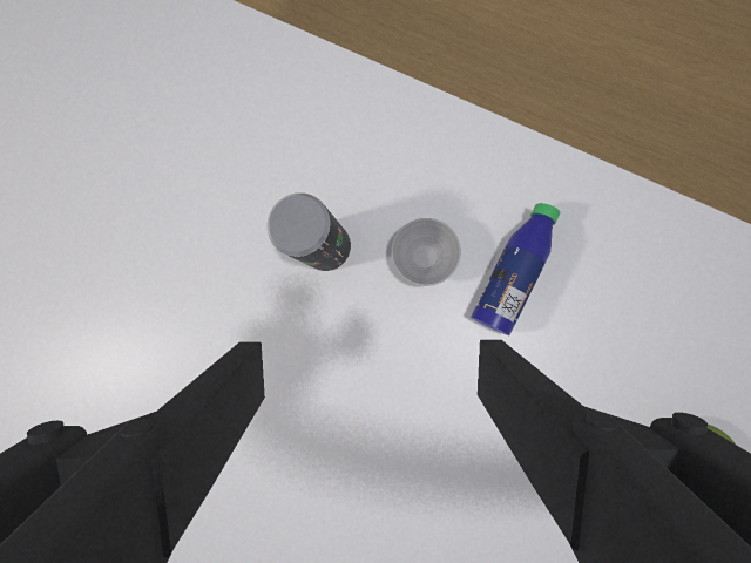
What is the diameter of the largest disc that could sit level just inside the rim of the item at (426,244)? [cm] 8
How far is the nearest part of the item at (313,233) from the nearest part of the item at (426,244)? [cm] 6
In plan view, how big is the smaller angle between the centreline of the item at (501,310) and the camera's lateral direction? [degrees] 63
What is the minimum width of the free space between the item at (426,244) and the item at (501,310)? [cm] 4
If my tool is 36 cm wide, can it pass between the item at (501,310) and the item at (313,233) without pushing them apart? no
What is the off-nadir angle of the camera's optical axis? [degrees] 9
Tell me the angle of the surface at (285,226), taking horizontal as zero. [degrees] 0
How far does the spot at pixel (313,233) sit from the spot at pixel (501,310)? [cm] 22
